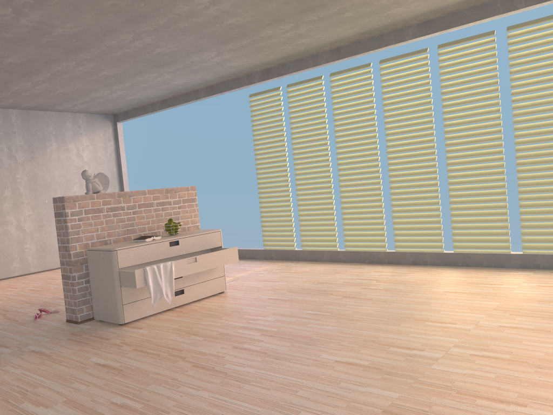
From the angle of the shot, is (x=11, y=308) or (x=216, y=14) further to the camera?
(x=11, y=308)

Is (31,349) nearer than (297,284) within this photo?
Yes

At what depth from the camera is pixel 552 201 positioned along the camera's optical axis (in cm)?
427

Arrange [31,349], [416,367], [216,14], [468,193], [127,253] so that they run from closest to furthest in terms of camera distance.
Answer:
[416,367], [31,349], [127,253], [216,14], [468,193]

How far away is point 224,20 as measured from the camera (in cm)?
422

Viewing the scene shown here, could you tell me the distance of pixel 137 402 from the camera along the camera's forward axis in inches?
91.5

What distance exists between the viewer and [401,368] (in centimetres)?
243

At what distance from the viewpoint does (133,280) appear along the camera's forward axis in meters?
3.62

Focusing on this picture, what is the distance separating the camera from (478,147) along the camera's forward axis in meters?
4.61

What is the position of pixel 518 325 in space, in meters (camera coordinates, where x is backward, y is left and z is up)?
(-2.91, -1.47, -0.71)

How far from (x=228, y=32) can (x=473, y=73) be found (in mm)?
2373

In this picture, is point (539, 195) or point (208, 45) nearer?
point (539, 195)

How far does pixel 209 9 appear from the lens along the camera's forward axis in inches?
155

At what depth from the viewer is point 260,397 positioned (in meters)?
2.24

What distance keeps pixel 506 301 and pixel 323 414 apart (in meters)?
2.02

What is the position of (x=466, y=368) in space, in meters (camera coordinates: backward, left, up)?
(-2.36, -0.94, -0.79)

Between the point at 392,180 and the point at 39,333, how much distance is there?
145 inches

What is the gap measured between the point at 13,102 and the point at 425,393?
6.68m

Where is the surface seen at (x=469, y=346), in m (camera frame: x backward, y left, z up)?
(-2.64, -1.06, -0.77)

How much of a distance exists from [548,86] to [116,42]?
156 inches

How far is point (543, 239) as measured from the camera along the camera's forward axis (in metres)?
4.34

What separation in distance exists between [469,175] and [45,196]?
610 cm

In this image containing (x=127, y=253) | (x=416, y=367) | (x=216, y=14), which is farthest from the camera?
(x=216, y=14)
